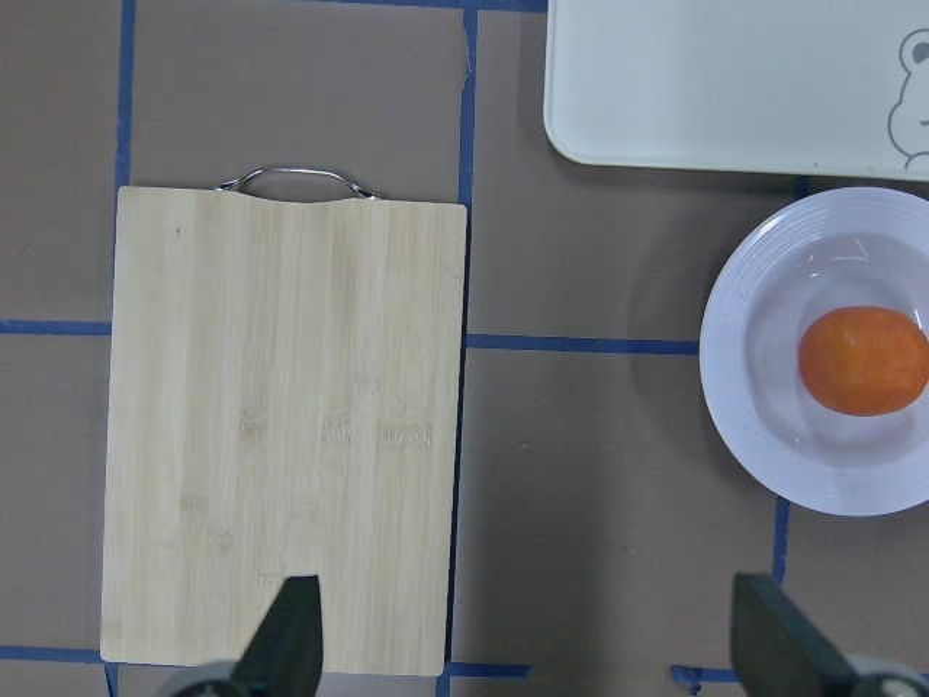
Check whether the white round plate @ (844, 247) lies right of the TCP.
Yes
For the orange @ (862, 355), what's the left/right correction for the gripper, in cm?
23.2 cm to the right
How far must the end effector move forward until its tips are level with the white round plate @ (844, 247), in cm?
31.1 cm
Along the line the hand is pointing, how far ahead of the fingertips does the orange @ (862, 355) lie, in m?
0.260 m
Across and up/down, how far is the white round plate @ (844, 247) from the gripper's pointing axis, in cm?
24.5 cm to the right; 9.6 cm up
